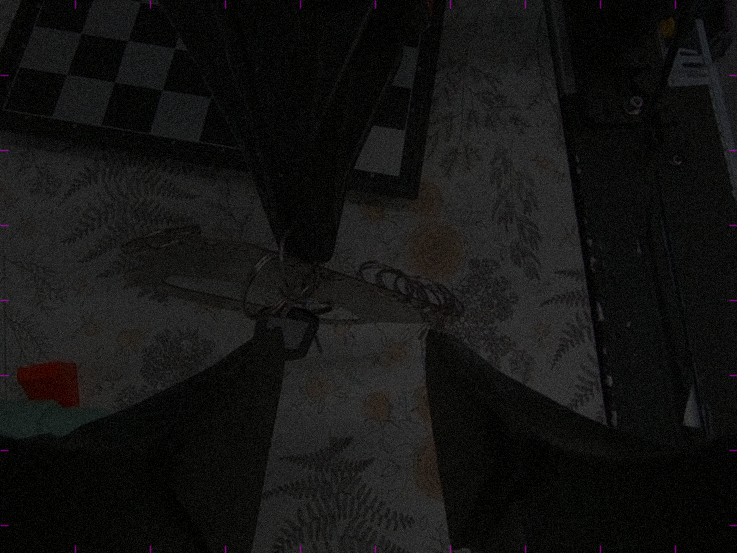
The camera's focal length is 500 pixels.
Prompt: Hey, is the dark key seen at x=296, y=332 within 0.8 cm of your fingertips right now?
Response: No.

